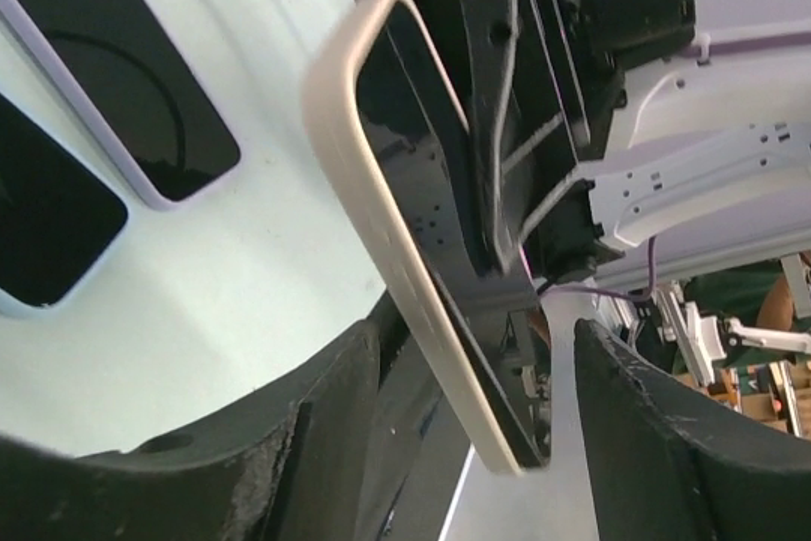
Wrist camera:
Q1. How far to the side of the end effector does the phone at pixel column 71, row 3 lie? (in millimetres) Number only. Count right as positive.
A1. -205

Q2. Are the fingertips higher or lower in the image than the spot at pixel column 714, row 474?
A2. higher

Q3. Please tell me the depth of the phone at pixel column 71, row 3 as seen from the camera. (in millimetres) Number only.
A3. 294

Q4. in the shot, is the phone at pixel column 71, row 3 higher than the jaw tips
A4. yes

